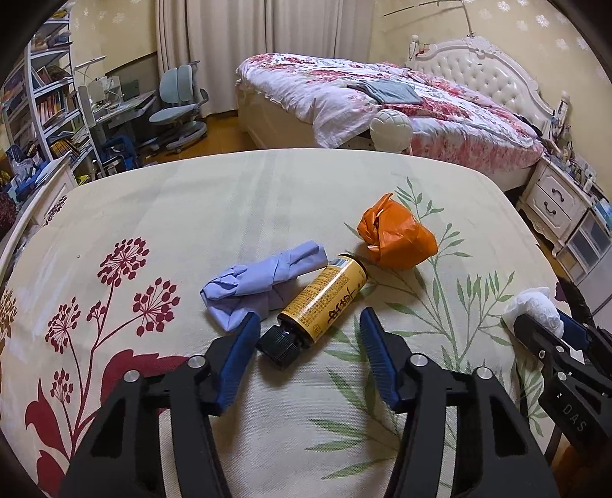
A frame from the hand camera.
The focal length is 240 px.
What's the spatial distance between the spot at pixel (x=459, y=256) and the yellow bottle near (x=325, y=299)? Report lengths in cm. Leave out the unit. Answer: 12.6
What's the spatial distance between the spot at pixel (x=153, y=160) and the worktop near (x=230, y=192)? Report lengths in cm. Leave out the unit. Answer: 203.9
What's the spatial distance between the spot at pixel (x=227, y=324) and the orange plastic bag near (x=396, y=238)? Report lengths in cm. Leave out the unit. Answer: 10.1
